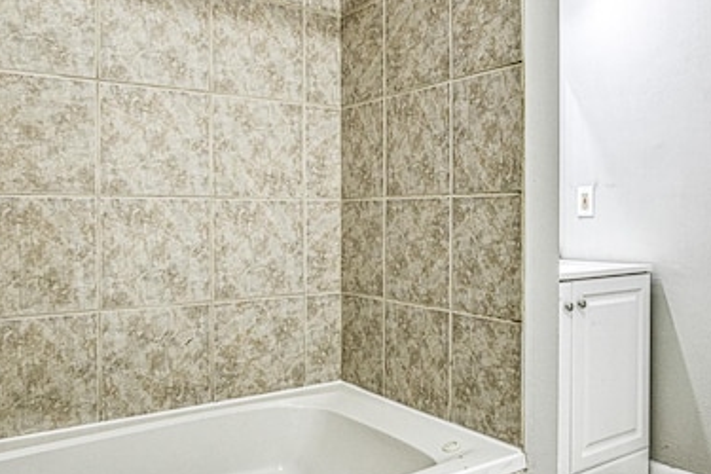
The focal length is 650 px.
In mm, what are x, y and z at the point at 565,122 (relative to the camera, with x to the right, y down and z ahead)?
(915, -498, 2746)

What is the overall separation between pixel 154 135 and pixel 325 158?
53 centimetres

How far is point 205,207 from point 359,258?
487 millimetres

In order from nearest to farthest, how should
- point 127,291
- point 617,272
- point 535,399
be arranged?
point 535,399, point 127,291, point 617,272

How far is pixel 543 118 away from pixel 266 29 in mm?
899

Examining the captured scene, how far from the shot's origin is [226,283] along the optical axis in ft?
6.28

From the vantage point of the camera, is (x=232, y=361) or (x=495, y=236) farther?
(x=232, y=361)

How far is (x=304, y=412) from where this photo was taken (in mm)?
1947

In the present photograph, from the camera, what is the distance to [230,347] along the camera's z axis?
1.93m

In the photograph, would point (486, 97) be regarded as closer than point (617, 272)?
Yes

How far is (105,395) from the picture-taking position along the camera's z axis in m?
1.75

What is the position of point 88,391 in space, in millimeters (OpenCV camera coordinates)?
(-674, 393, 1731)

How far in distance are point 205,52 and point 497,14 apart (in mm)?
818

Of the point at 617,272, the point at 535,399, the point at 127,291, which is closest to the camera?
the point at 535,399

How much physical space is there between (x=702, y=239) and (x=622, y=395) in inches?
24.9

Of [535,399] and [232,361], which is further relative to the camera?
[232,361]

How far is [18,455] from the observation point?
5.22ft

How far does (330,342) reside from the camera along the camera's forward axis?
2.12 meters

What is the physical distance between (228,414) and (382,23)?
1.21m

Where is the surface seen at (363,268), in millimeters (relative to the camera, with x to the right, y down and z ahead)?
(28, 97, 2027)

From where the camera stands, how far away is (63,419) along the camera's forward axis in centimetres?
170

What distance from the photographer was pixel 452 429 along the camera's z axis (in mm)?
1649

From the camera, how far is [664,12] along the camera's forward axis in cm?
234
